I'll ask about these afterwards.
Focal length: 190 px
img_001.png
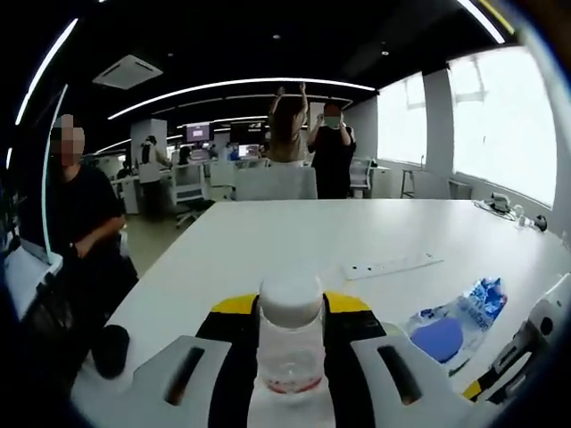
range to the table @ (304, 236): 0.54 m
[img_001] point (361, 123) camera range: 4.82 m
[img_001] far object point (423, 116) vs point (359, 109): Point (359, 109)
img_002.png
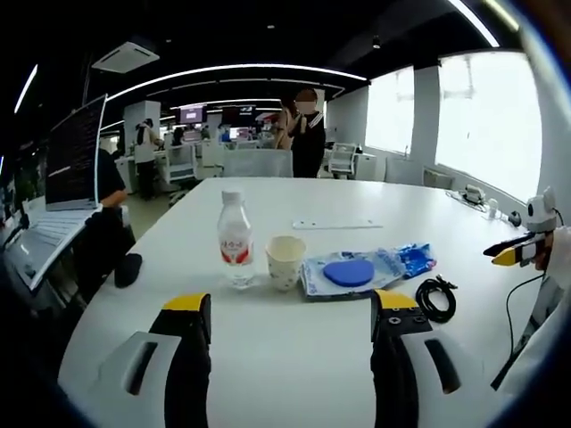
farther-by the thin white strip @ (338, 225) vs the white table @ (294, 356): 0.37 m
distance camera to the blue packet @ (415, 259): 0.38 m
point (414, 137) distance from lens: 2.55 m
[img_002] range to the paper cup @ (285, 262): 0.28 m
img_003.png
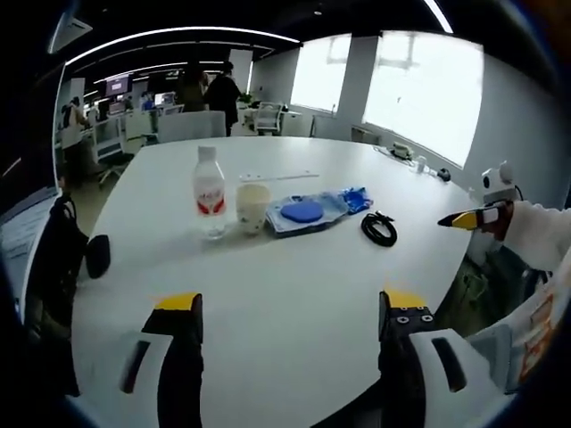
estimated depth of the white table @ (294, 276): 0.30 m
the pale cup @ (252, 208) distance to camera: 0.33 m
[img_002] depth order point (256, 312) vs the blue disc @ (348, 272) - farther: The blue disc @ (348, 272)
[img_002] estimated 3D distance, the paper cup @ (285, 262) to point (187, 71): 4.95 m
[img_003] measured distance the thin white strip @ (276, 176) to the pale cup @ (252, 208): 0.31 m
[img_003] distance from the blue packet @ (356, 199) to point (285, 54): 5.61 m
